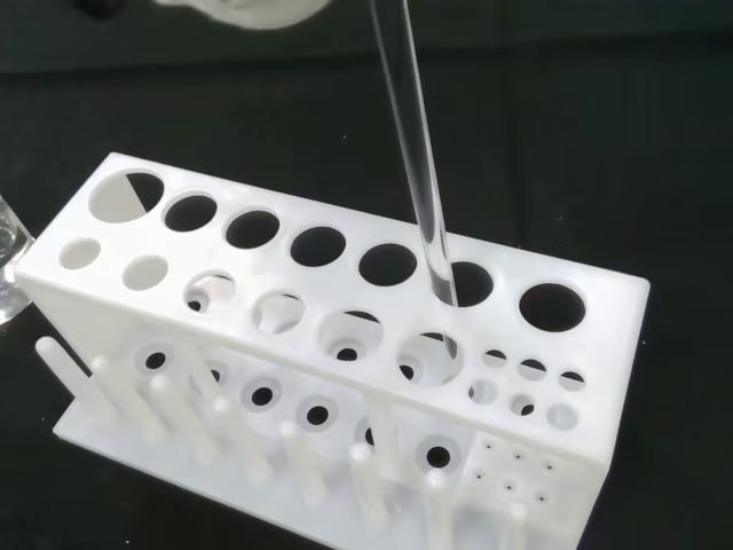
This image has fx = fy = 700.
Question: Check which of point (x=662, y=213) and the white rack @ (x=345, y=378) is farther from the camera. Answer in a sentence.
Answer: That's point (x=662, y=213).

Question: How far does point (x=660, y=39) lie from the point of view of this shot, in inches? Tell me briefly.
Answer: About 17.9 inches from the camera.

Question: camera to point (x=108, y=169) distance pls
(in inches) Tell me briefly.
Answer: About 11.9 inches from the camera.

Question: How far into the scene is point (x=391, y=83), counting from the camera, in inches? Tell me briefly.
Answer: Somewhere near 6.6 inches.

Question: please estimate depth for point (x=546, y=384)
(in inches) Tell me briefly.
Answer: 8.6 inches from the camera.

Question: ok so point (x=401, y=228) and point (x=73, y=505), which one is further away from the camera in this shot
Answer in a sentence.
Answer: I'd go with point (x=73, y=505).

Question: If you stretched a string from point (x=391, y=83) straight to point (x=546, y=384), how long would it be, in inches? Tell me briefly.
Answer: Just about 4.2 inches.

